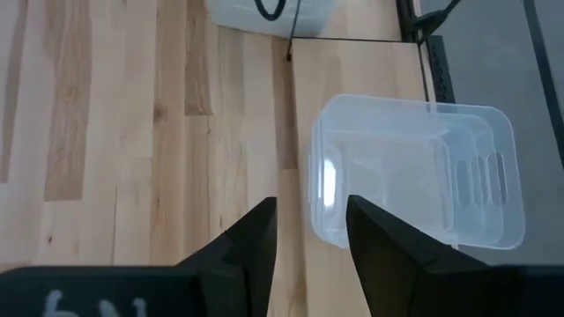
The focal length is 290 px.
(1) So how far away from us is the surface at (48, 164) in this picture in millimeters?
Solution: 382 millimetres
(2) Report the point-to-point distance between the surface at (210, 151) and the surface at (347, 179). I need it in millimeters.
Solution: 200 millimetres
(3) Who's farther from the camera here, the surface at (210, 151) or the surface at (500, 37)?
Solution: the surface at (500, 37)
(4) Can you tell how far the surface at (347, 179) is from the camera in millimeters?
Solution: 388 millimetres
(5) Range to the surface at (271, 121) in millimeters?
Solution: 440 millimetres
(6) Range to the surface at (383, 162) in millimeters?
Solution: 388 millimetres
